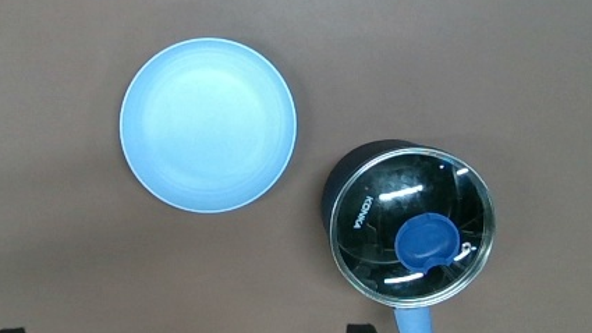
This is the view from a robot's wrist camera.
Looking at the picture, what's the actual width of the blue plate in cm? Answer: ~20.3 centimeters
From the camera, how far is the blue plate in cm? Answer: ~63.5 centimeters
